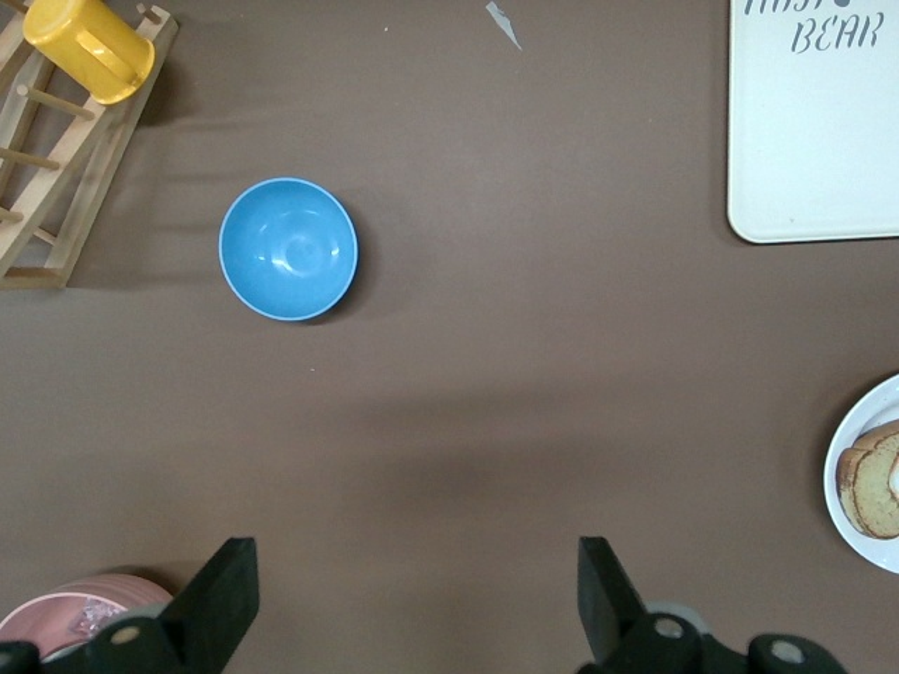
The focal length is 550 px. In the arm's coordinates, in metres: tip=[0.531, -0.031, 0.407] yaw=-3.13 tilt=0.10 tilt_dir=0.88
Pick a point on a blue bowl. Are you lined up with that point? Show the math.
Blue bowl: pixel (288, 246)
Going straight down, the gripper lands at: (469, 338)
Offset right in the image ~ -0.182 m
Offset up in the image ~ 0.098 m
Image right, in the arm's axes = (cos(yaw), sin(yaw)) = (cos(-3.13), sin(-3.13)) = (-1.000, -0.012)
Image up, in the arm's axes = (-sin(yaw), cos(yaw)) = (0.012, -1.000)
Move = offset right * image right + offset up * image up = -0.182 * (-1.000, -0.012) + 0.098 * (0.012, -1.000) = (0.183, -0.096) m
Goal = tip + move = (0.531, -0.031) + (0.183, -0.096) = (0.714, -0.127) m
Distance to move = sqrt(0.183**2 + (-0.096)**2) = 0.207 m
Lined up (within 0.02 m)? 0.207 >= 0.02, so no
